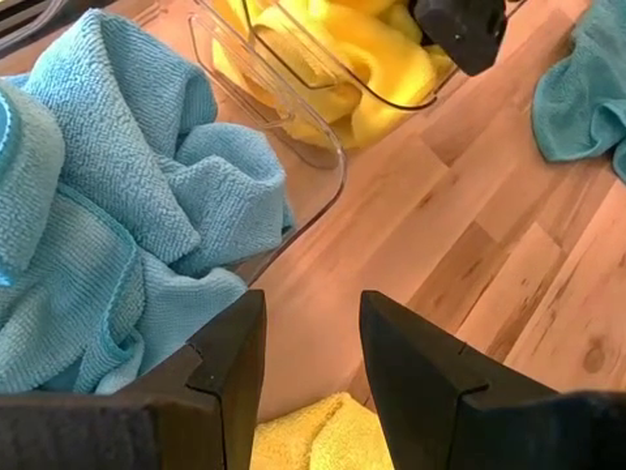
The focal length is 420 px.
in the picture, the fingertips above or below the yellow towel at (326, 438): Above
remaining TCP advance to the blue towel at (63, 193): 6.5 centimeters
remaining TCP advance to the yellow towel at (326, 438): 9.6 centimeters
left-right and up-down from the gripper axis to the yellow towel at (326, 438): Right 1.7 centimeters, down 13.8 centimeters
